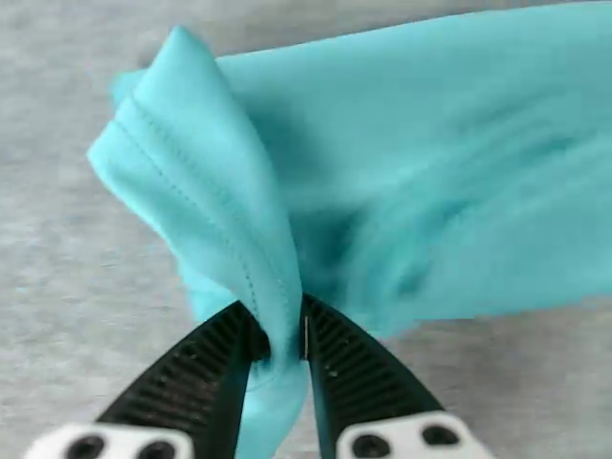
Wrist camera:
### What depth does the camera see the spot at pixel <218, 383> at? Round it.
Roughly 9 cm from the viewpoint.

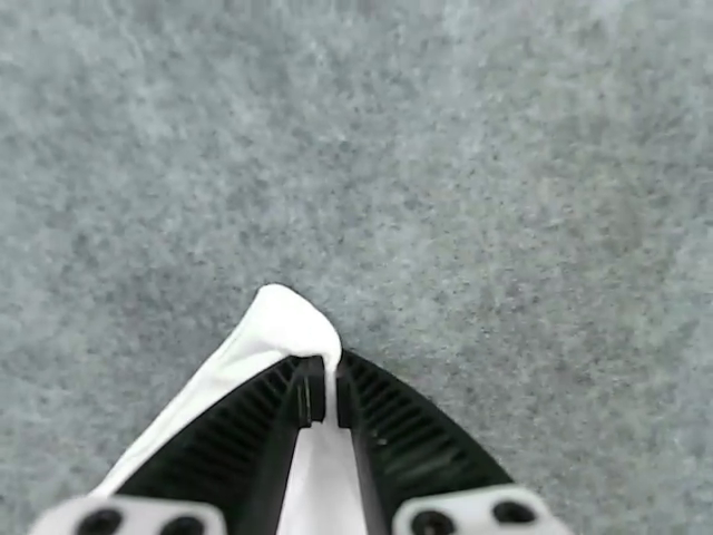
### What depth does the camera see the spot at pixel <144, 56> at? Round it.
Roughly 9 cm from the viewpoint.

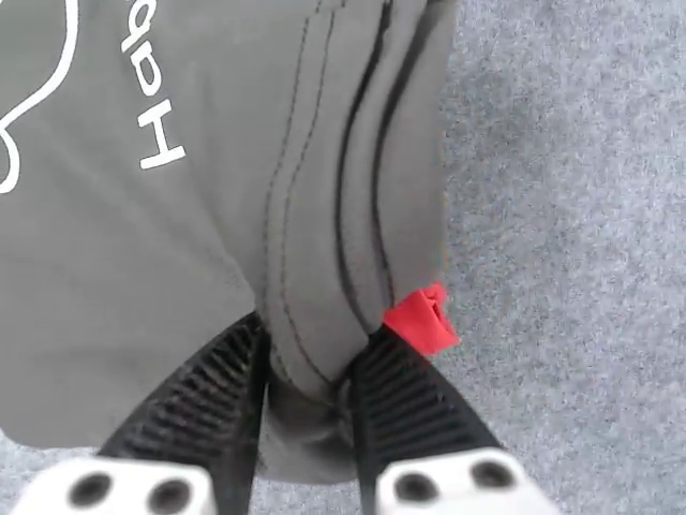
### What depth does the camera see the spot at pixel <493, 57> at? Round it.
Roughly 22 cm from the viewpoint.

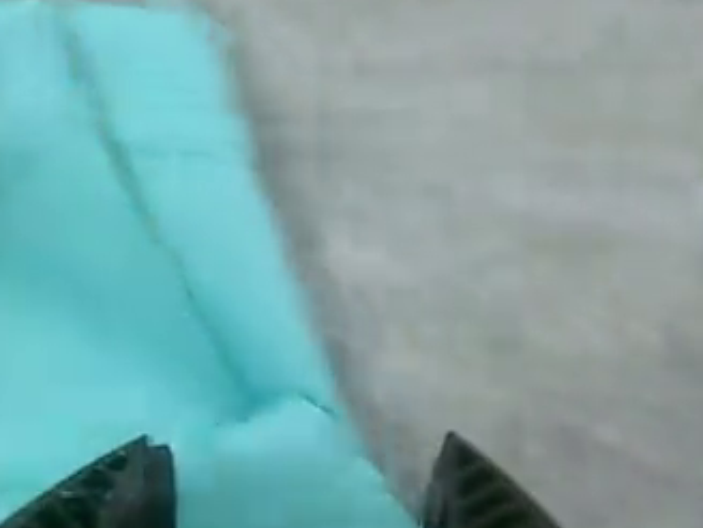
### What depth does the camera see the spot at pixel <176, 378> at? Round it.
Roughly 14 cm from the viewpoint.

